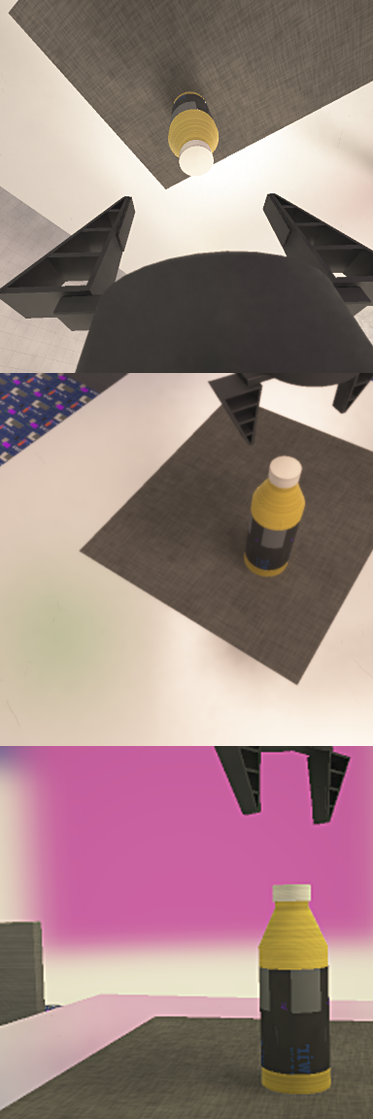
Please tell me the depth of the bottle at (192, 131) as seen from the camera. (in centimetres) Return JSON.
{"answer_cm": 17.4}
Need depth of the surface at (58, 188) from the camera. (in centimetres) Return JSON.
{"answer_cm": 37.7}
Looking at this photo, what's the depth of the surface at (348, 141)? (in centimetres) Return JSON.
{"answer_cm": 32.9}
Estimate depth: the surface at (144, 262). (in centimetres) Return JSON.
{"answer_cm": 54.4}
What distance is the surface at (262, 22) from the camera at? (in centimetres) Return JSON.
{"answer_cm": 23.0}
